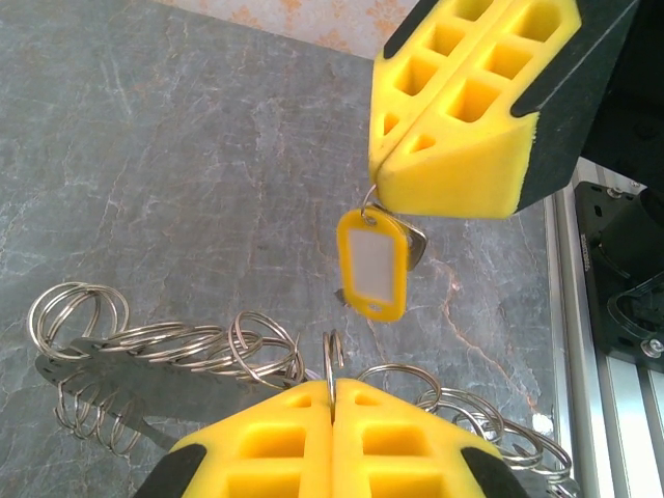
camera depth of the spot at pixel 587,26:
9.0 centimeters
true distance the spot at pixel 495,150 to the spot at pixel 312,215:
26.3 centimeters
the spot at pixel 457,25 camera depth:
10.7 centimeters
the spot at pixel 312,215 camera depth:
35.2 centimeters
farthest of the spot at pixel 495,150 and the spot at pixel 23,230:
The spot at pixel 23,230
